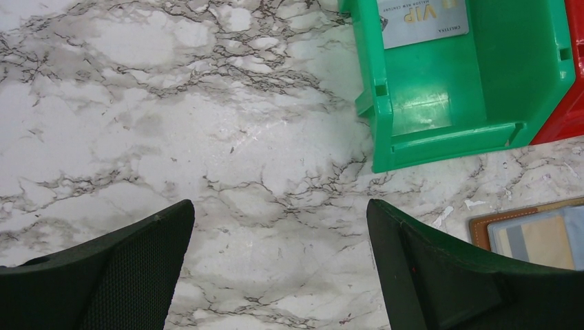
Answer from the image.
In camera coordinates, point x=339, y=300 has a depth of 274 mm.
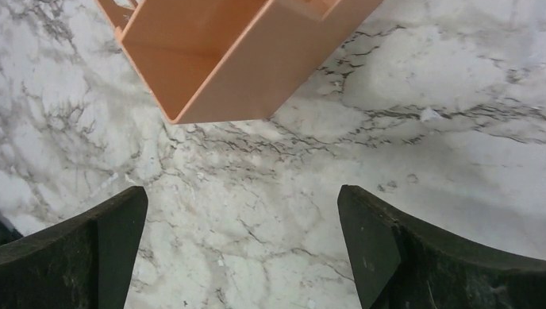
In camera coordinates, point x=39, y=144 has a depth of 429 mm.
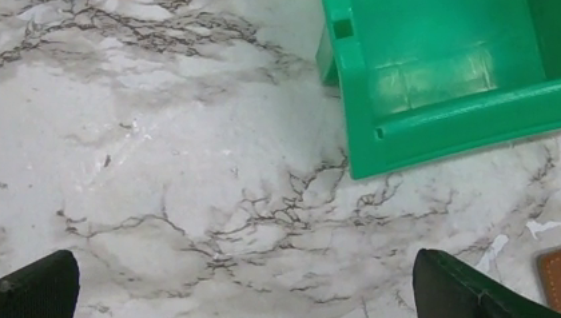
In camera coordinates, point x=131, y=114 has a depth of 293 mm.
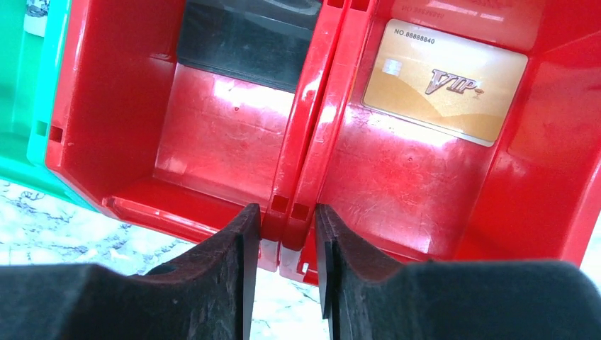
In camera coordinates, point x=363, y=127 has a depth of 204 mm.
